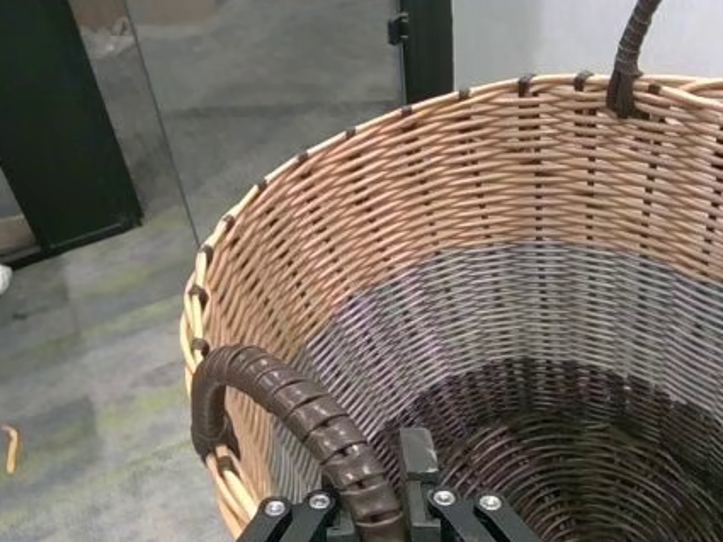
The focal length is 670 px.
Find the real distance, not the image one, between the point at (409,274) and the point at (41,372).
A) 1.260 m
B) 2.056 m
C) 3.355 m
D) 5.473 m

A

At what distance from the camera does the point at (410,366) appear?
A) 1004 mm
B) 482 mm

B

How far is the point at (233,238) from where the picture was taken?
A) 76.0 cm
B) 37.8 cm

B

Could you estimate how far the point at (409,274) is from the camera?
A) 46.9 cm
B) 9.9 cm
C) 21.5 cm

A

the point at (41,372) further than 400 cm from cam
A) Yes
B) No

B

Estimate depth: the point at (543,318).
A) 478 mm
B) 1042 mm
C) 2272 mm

A

